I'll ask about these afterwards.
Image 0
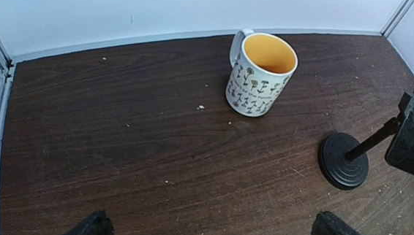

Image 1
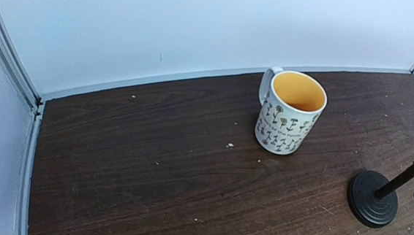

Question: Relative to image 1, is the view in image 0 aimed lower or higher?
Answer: lower

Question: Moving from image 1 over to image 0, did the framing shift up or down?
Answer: down

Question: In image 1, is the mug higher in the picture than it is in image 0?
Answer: no

